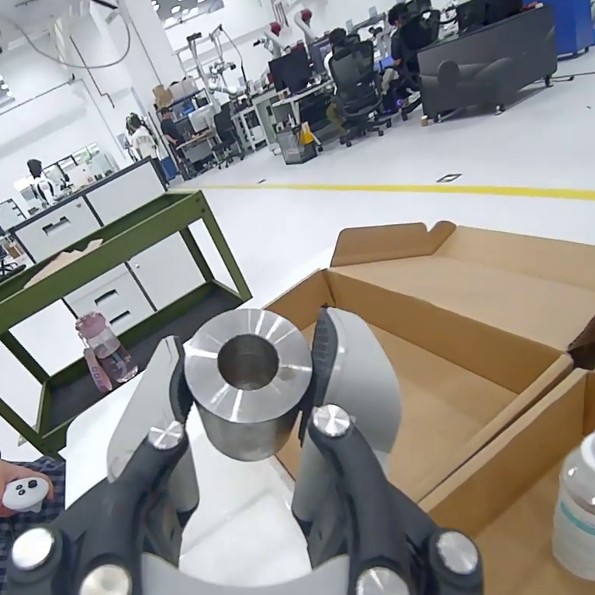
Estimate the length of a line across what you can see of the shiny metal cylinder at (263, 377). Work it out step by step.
True span ≈ 3.6 cm
Edge pixels: (195, 404), (310, 360)
Span in pixels = √((310 - 195)² + (404 - 360)²) = 123 px
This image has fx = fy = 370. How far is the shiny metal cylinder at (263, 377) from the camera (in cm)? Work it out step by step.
Distance = focal length × true span / span in pixels = 370 × 3.6 / 123 = 10.8 cm
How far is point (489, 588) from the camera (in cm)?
22.8
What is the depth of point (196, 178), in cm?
624.7
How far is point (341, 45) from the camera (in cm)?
402.8
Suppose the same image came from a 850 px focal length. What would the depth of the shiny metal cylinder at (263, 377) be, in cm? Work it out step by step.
Distance = focal length × true span / span in pixels = 850 × 3.6 / 123 = 24.9 cm
